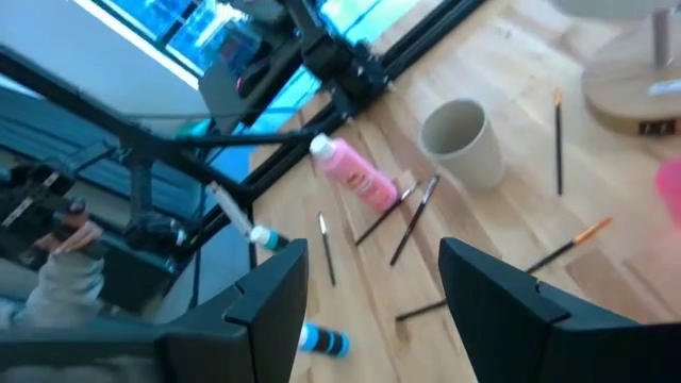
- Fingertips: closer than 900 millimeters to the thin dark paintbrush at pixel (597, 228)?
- yes
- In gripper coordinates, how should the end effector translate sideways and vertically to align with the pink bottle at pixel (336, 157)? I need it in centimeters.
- In the tool frame, pointing the fingers straight at the pink bottle at pixel (336, 157) calls for a shift of 2.6 centimeters left and 6.4 centimeters down.
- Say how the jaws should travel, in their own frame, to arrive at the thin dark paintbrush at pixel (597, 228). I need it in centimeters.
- It's 24.8 centimeters right, 10.4 centimeters down and 22.4 centimeters forward in the gripper's frame.
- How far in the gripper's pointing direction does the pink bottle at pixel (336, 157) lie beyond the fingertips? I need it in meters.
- 0.351 meters in the pointing direction.
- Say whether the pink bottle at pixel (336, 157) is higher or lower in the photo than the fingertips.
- In the photo, the pink bottle at pixel (336, 157) appears higher than the fingertips.
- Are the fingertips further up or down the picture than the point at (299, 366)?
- In the picture, the fingertips appear further up.
